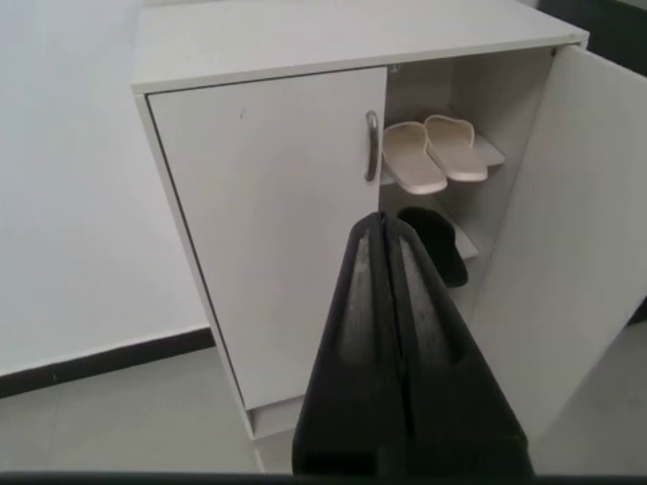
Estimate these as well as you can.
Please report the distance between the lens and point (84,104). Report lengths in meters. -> Around 0.641m.
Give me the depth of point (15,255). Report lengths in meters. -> Around 0.770m.
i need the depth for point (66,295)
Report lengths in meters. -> Around 0.849m.
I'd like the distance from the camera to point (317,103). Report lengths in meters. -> Around 0.432m.
